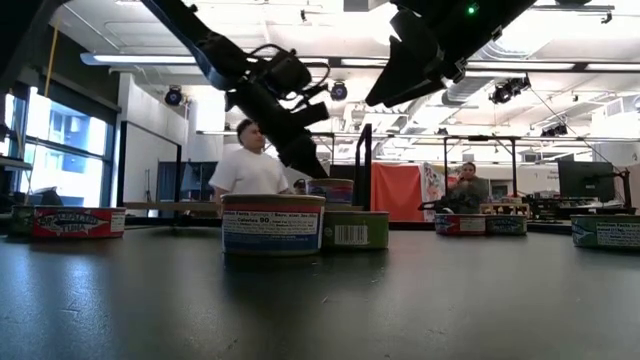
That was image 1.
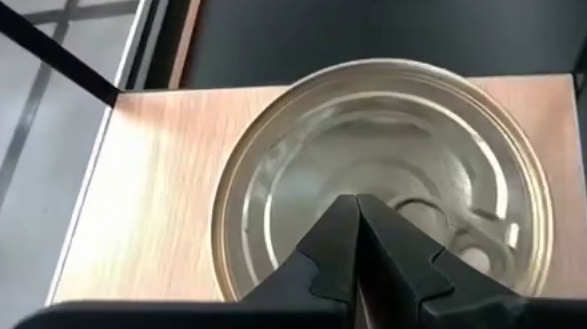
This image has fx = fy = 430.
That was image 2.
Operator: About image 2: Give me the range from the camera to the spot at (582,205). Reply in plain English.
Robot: The camera is separated from the spot at (582,205) by 12.8 centimetres.
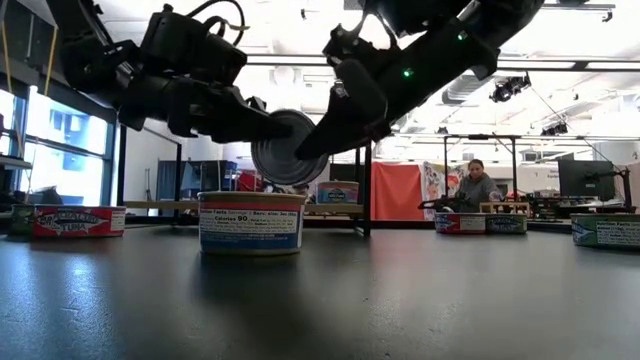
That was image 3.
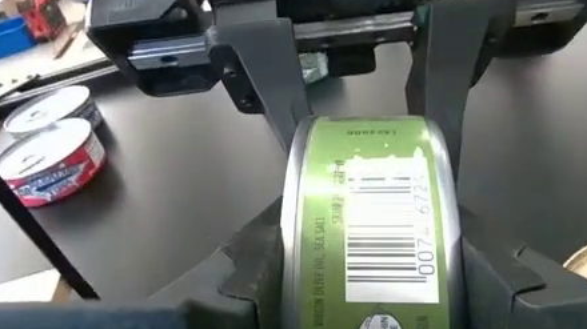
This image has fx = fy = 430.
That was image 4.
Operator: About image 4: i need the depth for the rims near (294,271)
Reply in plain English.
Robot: The image puts the rims near (294,271) at a depth of 8.1 centimetres.
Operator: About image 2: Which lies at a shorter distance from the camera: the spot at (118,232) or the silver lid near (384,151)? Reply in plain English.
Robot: Of the two, the spot at (118,232) and the silver lid near (384,151), the one nearest the camera is the silver lid near (384,151).
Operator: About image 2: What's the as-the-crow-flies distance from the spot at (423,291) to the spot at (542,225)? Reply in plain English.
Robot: The real-world distance between the spot at (423,291) and the spot at (542,225) is approximately 5.4 centimetres.
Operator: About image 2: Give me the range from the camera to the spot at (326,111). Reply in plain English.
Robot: The depth at the spot at (326,111) is 11.6 centimetres.
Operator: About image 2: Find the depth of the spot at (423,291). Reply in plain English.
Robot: From the lens, the spot at (423,291) is about 6.2 centimetres away.
